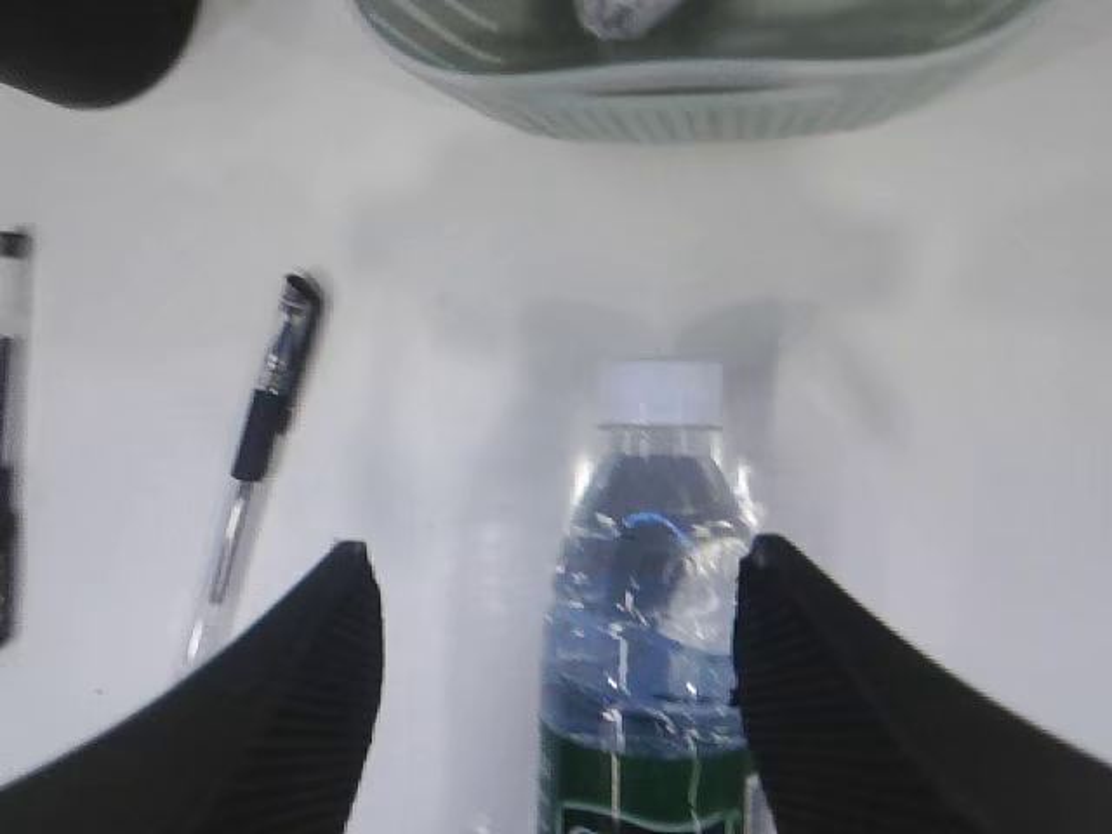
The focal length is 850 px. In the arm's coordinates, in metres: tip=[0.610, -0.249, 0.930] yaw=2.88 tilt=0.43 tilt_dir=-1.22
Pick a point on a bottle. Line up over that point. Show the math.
Bottle: pixel (654, 574)
Going straight down, the gripper lands at: (643, 456)
Gap right in the picture ≈ 0.004 m
Gap up in the picture ≈ -0.027 m
Picture right, in the arm's axes = (cos(yaw), sin(yaw)) = (cos(2.88), sin(2.88)) = (-0.966, 0.259)
Picture up, in the arm's axes = (-sin(yaw), cos(yaw)) = (-0.259, -0.966)
Move = gap right × picture right + gap up × picture up = 0.004 × (-0.966, 0.259) + (-0.027) × (-0.259, -0.966) = (0.003, 0.027) m
Target = tip + move = (0.610, -0.249) + (0.003, 0.027) = (0.613, -0.222) m
Length of the move = √(0.003² + 0.027²) = 0.027 m
Lined up to begin with (within 0.02 m)? 0.027 ≥ 0.02, so no
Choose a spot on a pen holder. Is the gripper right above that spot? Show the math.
Pen holder: pixel (89, 44)
Going straight down, the gripper lands at: (643, 456)
Gap right in the picture ≈ -0.174 m
Gap up in the picture ≈ 0.120 m
Picture right, in the arm's axes = (cos(yaw), sin(yaw)) = (cos(2.88), sin(2.88)) = (-0.966, 0.259)
Picture up, in the arm's axes = (-sin(yaw), cos(yaw)) = (-0.259, -0.966)
Move = gap right × picture right + gap up × picture up = -0.174 × (-0.966, 0.259) + 0.120 × (-0.259, -0.966) = (0.137, -0.161) m
Target = tip + move = (0.610, -0.249) + (0.137, -0.161) = (0.747, -0.410) m
Length of the move = √(0.137² + (-0.161)²) = 0.211 m
Lined up (within 0.02 m)? 0.211 ≥ 0.02, so no
